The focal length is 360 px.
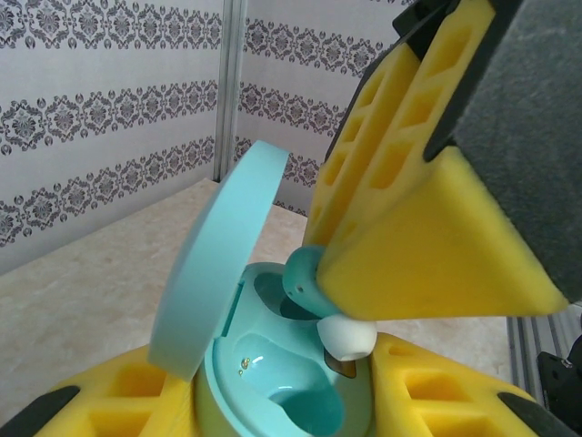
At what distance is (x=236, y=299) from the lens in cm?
8.6

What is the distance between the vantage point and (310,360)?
7.9 cm

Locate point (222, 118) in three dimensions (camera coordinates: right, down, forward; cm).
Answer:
(-15.5, -25.3, 88.4)

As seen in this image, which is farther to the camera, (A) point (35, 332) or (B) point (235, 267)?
(A) point (35, 332)

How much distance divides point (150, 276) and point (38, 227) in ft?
0.639

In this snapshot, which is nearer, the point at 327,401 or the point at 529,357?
the point at 327,401

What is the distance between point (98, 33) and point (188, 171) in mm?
359

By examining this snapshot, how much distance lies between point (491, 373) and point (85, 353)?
1.785 feet

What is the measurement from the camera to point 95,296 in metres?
0.515

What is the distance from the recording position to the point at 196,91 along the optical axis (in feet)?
2.581

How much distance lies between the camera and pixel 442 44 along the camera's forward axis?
0.071 meters

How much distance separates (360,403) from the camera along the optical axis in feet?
0.241

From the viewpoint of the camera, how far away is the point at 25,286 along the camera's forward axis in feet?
1.669

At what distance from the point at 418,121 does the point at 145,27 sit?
68.8cm

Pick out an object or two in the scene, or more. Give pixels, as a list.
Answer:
- open light-blue charging case [265,387]

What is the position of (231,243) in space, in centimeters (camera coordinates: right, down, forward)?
(-0.9, 0.4, 6.1)

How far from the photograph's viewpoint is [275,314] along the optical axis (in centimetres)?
8.6

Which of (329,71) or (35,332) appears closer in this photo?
(35,332)
